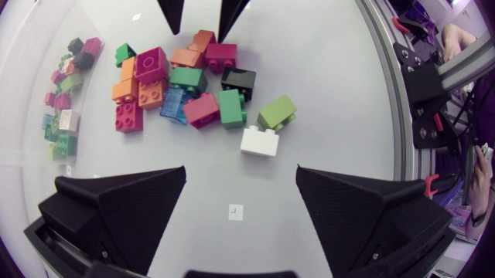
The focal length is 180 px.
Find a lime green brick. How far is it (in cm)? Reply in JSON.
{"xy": [276, 113], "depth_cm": 15.7}
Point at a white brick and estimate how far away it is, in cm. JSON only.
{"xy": [259, 142], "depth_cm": 15.3}
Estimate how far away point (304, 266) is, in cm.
15.2
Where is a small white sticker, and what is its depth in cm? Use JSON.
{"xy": [235, 211], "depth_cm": 17.0}
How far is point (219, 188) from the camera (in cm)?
17.5
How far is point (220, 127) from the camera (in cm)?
18.8
